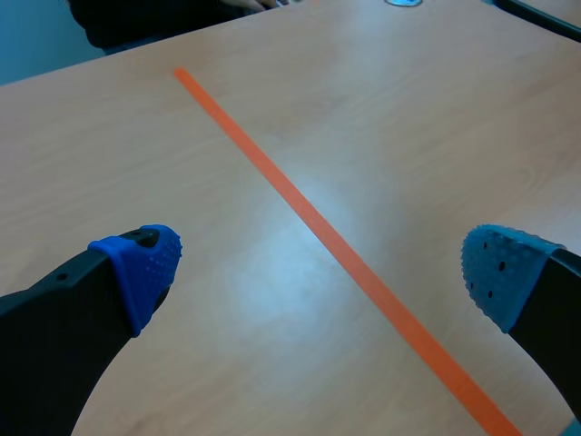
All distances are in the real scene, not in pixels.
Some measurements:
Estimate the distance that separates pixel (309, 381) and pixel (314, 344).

Approx. 2.8 cm

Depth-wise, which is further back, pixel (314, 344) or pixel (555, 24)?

Pixel (555, 24)

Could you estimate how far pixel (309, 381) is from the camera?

Approx. 26.4 cm

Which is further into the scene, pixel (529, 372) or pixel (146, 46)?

Pixel (146, 46)

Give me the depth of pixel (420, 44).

Approx. 51.9 cm

